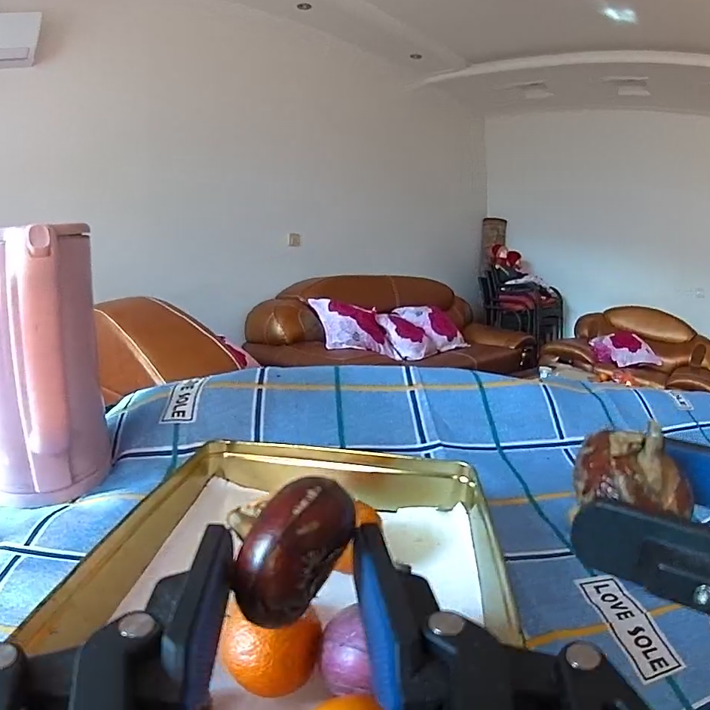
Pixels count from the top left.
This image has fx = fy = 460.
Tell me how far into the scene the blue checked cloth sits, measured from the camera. Roughly 42.5 cm from the viewpoint.
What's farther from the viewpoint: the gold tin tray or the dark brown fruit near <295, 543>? The gold tin tray, it's more distant.
